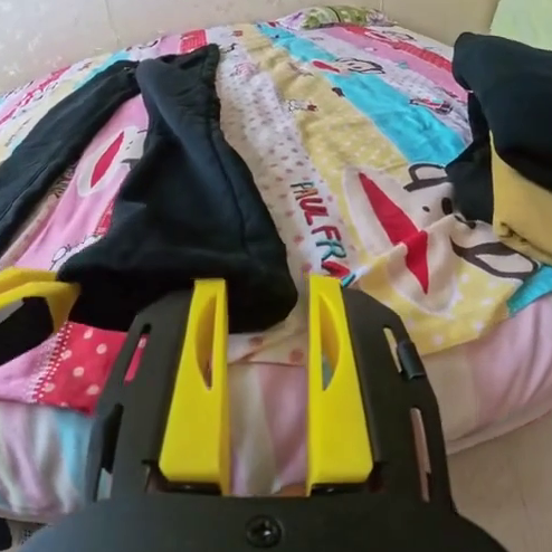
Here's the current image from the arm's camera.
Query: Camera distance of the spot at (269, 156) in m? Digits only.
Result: 0.339
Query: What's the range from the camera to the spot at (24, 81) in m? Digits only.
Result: 1.141
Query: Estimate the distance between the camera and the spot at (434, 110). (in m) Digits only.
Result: 0.447
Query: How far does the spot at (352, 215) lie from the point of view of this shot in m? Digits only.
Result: 0.261
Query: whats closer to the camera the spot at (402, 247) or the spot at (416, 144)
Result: spot at (402, 247)
